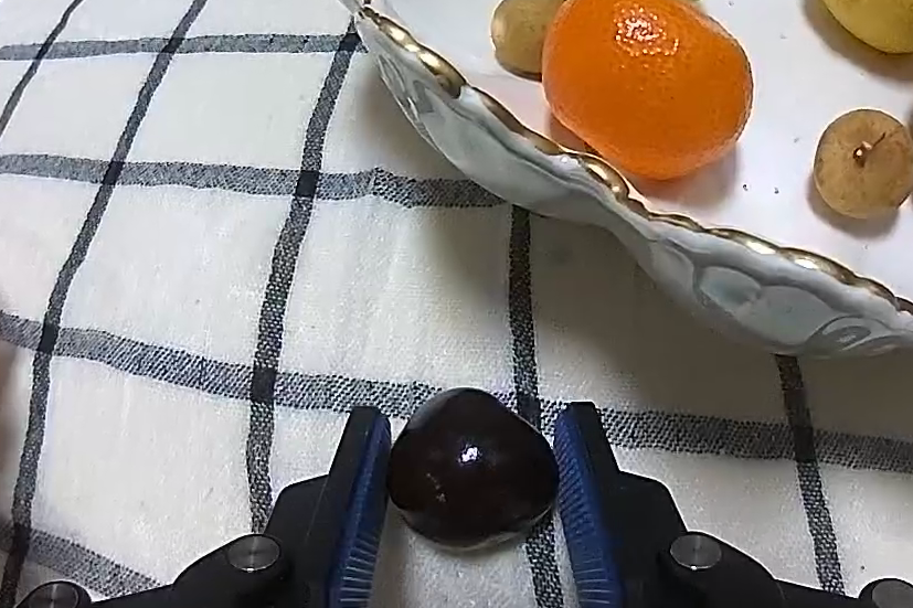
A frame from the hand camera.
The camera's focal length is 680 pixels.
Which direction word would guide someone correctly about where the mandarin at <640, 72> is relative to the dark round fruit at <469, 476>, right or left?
right
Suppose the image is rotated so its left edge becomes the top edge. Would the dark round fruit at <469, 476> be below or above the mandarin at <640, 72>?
above
